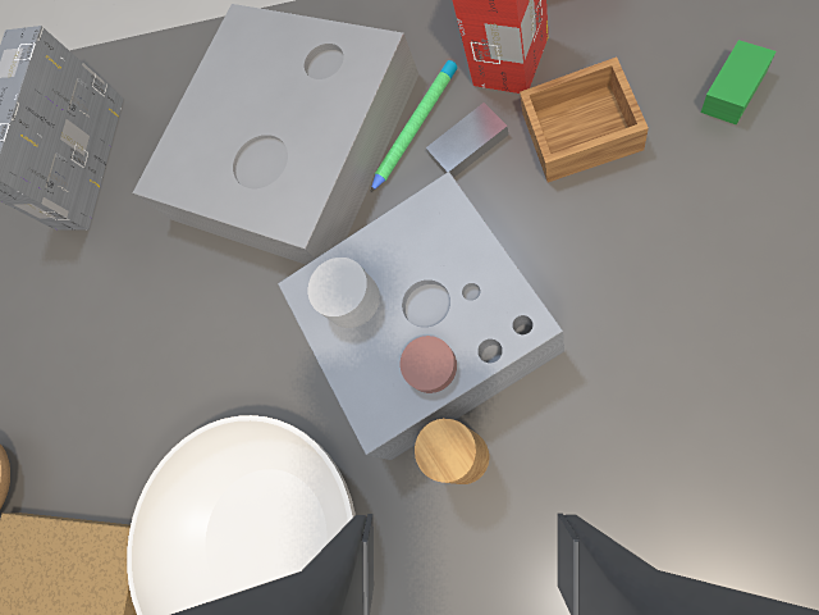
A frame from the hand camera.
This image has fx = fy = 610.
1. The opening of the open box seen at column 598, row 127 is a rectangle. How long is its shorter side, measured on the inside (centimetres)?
5.6
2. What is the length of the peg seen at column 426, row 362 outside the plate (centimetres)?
1.2
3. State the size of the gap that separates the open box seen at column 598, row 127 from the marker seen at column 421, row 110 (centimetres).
7.4
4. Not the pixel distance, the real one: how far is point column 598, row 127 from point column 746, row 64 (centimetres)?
11.2
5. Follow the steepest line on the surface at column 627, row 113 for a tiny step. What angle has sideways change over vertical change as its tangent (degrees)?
6
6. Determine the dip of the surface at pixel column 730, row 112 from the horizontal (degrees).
90
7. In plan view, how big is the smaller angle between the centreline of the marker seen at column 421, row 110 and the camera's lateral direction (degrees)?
58
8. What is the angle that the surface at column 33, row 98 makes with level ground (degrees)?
90
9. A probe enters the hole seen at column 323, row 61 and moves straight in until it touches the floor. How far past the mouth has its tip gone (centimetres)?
0.8
